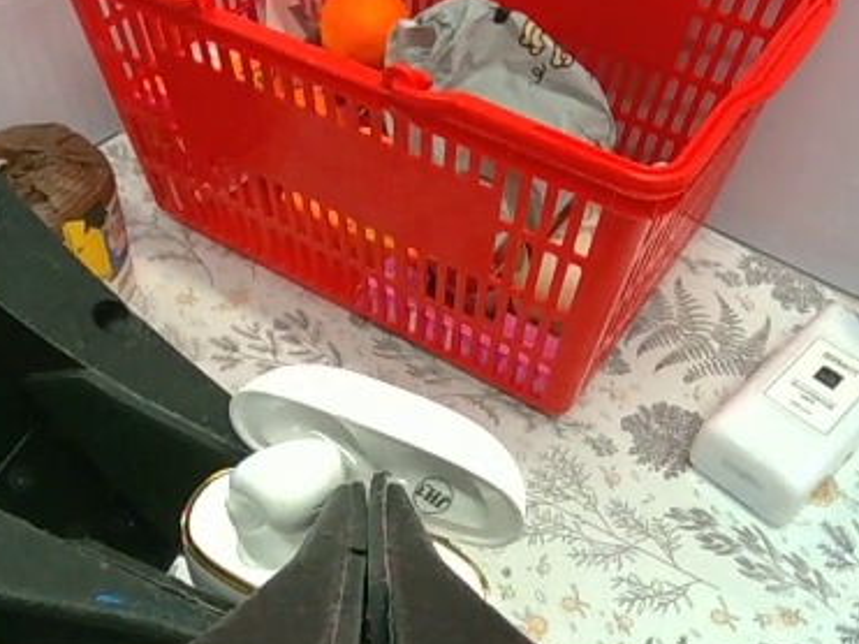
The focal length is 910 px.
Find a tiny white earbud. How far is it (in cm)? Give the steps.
Pixel: (281, 487)
Endpoints: (239, 547), (316, 437)
Size in pixels = sqrt((316 - 239)^2 + (547 - 437)^2) = 134 px
Physical size: about 2.2 cm
Depth = focal length * physical size / size in pixels = 910 * 2.2 / 134 = 14.9 cm
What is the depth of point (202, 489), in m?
0.157
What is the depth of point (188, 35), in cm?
55.2
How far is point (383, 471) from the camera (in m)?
0.153
